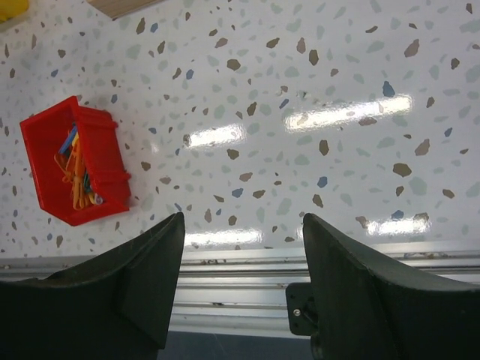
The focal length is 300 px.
Prompt: If you measured the red bin with a tape, what would you get along its longest side in cm? Format: JSON
Response: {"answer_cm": 18.8}

